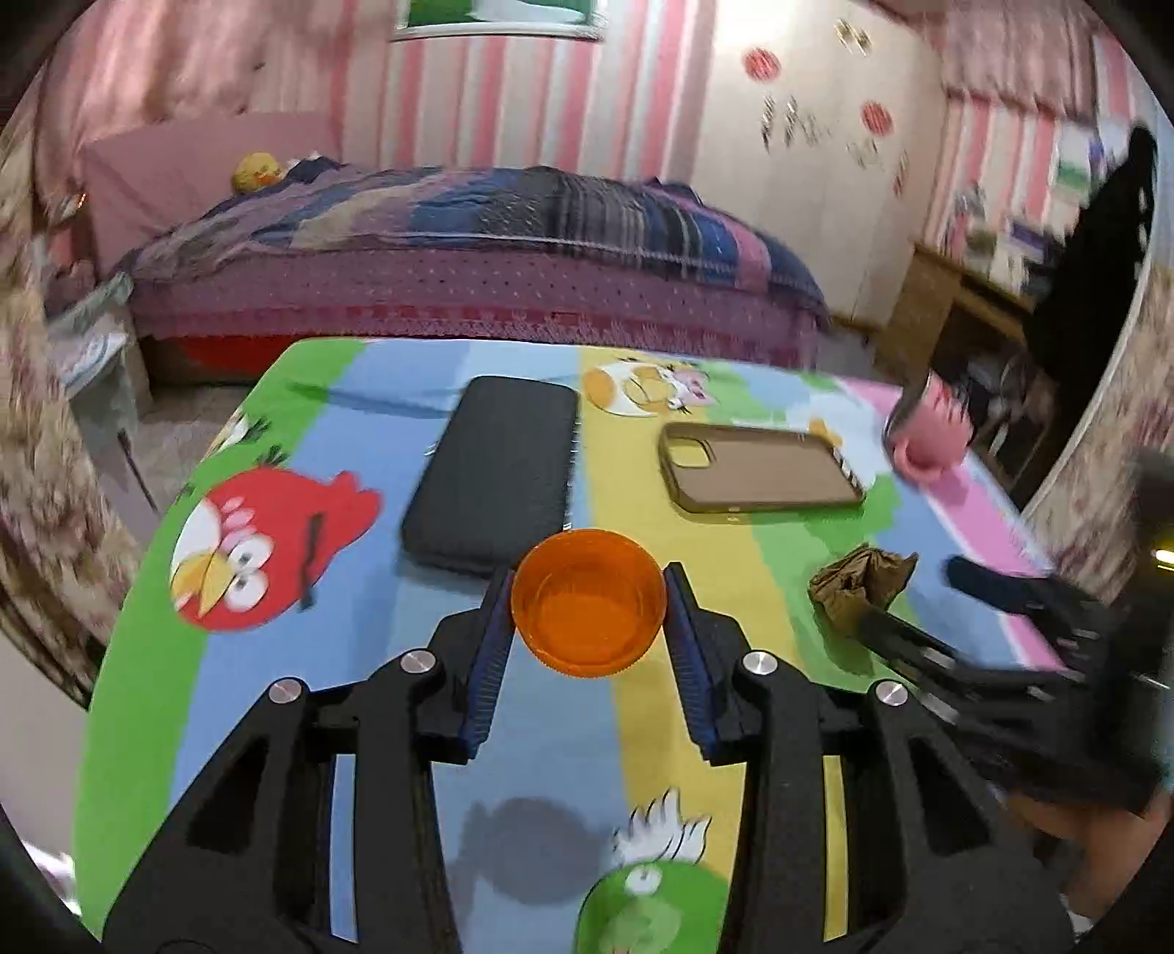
[request] For an arm entering from the right edge of the camera's view, which of the pink pig mug or the orange cup is first in line?
[reply] the pink pig mug
[request] After a left-right flip of the picture, where would the orange cup sit relative to the pink pig mug: left or right?
[reply] right
[request] If the true camera distance of the pink pig mug were mistakenly recorded as the distance of the orange cup, would the recorded value for the orange cup be too low or too high?
[reply] too high
[request] If the rule is 'grab the orange cup unless it is closer to the camera than the pink pig mug', should the orange cup be grabbed?
[reply] no
